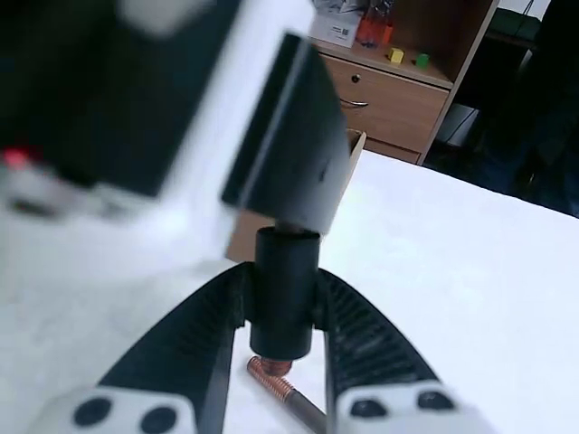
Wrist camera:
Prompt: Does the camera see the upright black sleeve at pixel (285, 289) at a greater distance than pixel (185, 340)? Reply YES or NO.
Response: YES

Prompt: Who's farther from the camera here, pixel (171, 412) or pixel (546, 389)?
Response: pixel (546, 389)

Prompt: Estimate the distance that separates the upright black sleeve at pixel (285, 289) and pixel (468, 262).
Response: 23.5 centimeters

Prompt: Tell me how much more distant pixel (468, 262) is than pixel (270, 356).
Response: 18.7 centimeters

